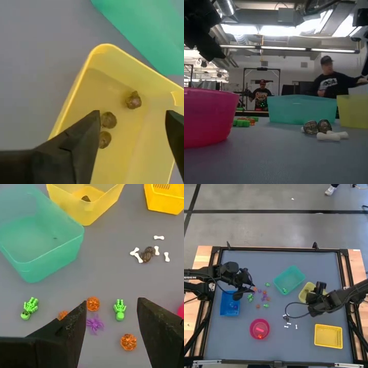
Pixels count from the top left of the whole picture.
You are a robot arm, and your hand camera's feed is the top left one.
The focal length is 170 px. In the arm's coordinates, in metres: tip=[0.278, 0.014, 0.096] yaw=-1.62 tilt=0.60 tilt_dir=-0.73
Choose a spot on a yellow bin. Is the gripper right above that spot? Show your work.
Yellow bin: pixel (123, 128)
Where the gripper would land: (92, 114)
Gap right in the image ≈ 0.042 m
Gap up in the image ≈ -0.018 m
Image right, in the arm's axes = (cos(yaw), sin(yaw)) = (cos(-1.62), sin(-1.62)) = (-0.049, -0.999)
Image up, in the arm's axes = (-sin(yaw), cos(yaw)) = (0.999, -0.049)
Move = gap right × image right + gap up × image up = 0.042 × (-0.049, -0.999) + (-0.018) × (0.999, -0.049) = (-0.020, -0.041) m
New position = tip + move = (0.278, 0.014) + (-0.020, -0.041) = (0.258, -0.027) m
Distance to move = √((-0.020)² + (-0.041)²) = 0.046 m
Lined up (within 0.02 m)? 0.046 ≥ 0.02, so no
